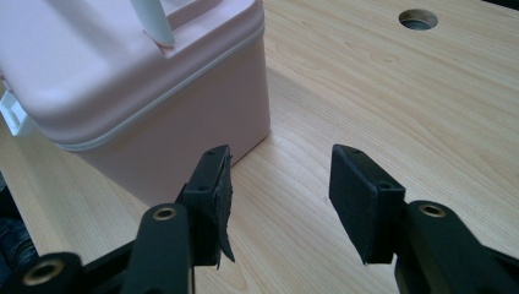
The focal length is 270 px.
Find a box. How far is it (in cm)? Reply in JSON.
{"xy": [134, 101], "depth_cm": 14.6}
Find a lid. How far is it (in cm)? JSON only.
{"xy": [88, 72], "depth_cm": 13.2}
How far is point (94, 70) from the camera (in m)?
0.132
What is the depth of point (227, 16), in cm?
16.4
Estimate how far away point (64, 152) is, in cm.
30.8
